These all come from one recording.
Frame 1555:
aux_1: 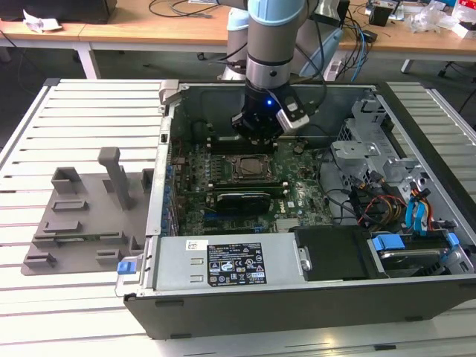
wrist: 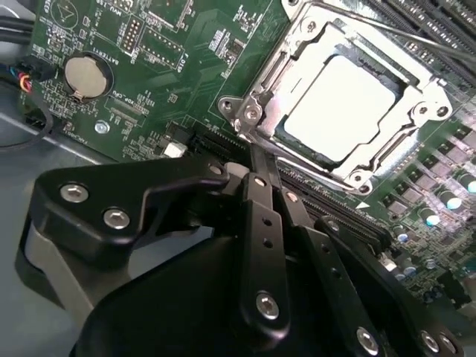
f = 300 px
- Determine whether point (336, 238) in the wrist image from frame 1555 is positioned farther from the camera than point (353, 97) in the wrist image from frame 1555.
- no
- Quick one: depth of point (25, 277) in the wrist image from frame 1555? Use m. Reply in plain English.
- The estimated depth of point (25, 277) in the wrist image from frame 1555 from the camera is 0.078 m.
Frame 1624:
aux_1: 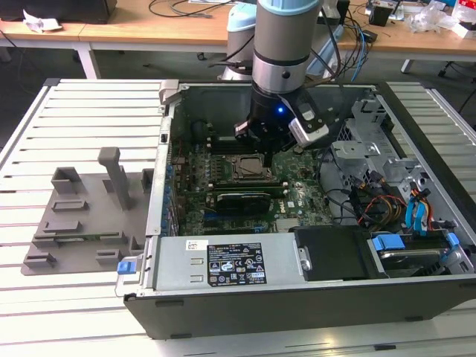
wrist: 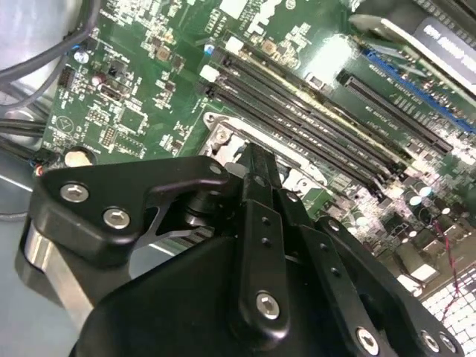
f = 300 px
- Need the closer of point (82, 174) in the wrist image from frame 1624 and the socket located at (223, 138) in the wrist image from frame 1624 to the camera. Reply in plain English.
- Of point (82, 174) in the wrist image from frame 1624 and the socket located at (223, 138) in the wrist image from frame 1624, the lower depth value goes to point (82, 174) in the wrist image from frame 1624.
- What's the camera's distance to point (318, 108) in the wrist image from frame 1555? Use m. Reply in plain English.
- The camera sees point (318, 108) in the wrist image from frame 1555 at a depth of 0.145 m.
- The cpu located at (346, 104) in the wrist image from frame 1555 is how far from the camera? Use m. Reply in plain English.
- From the lens, the cpu located at (346, 104) in the wrist image from frame 1555 is about 0.143 m away.
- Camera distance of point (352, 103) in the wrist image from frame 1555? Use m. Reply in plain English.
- The camera depth at point (352, 103) in the wrist image from frame 1555 is 0.143 m.
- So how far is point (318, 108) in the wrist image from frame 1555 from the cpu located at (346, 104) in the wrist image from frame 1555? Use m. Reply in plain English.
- The straight-line distance between point (318, 108) in the wrist image from frame 1555 and the cpu located at (346, 104) in the wrist image from frame 1555 is 0.013 m.
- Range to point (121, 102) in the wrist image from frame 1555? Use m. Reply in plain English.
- Point (121, 102) in the wrist image from frame 1555 lies at roughly 0.156 m from the camera.
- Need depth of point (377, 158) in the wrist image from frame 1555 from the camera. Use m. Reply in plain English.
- As far as I can tell, point (377, 158) in the wrist image from frame 1555 is 0.161 m from the camera.
